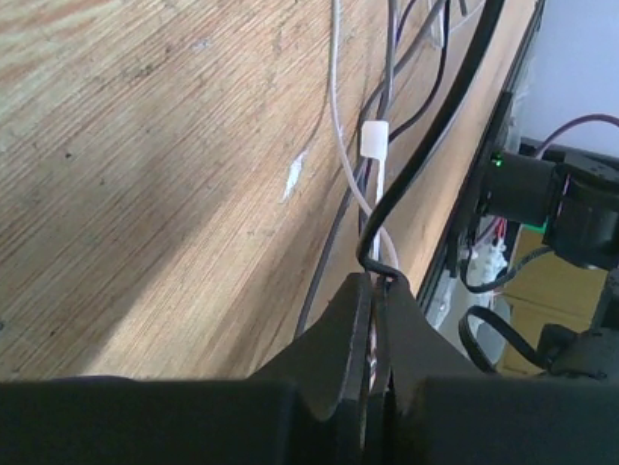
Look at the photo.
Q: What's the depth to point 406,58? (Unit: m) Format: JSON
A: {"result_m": 0.257}
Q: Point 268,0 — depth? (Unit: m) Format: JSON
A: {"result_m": 0.147}
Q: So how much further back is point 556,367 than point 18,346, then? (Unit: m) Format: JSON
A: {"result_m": 0.187}
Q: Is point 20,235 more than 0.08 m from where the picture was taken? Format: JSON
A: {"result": true}
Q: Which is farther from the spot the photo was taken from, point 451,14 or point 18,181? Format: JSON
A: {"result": "point 451,14"}
